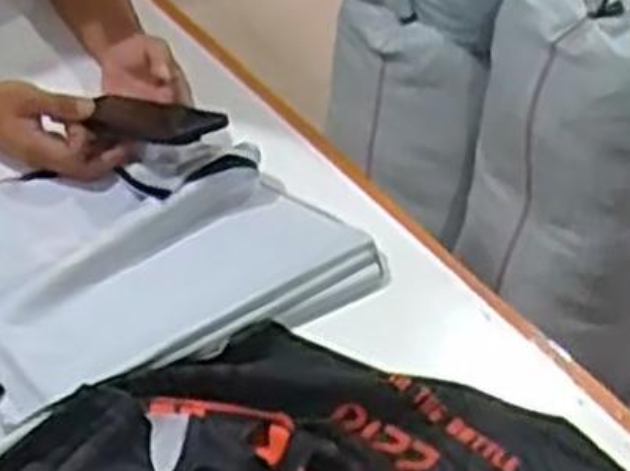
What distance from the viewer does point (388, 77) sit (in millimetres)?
1639

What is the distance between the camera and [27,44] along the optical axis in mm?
1152

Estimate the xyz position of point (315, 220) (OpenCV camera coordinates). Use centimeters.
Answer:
(0.0, -1.3, 101.5)

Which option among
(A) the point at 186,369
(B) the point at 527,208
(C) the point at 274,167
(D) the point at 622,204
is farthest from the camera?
(B) the point at 527,208

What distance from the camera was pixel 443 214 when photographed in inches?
67.63

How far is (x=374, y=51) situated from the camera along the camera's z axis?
163.3 cm

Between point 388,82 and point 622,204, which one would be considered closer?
point 622,204

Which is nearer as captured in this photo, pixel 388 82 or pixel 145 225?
pixel 145 225

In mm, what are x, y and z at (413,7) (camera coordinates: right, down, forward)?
(131, -304, 1579)

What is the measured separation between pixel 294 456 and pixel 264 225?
30.3cm

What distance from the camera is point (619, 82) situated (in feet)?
4.630

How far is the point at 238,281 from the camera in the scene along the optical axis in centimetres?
92.6

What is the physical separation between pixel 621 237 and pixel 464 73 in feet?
1.030

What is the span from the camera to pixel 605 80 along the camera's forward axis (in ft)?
4.679

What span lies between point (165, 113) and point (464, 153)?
2.355ft

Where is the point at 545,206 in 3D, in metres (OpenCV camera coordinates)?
(0.291, -0.038, 1.542)

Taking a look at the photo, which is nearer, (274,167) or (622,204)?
(274,167)

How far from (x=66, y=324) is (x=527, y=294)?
83.4cm

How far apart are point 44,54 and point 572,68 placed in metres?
0.646

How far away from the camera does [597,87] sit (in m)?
1.430

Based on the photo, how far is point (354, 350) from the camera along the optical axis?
91.6 cm

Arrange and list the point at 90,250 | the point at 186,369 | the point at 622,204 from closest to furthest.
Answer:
the point at 186,369 → the point at 90,250 → the point at 622,204
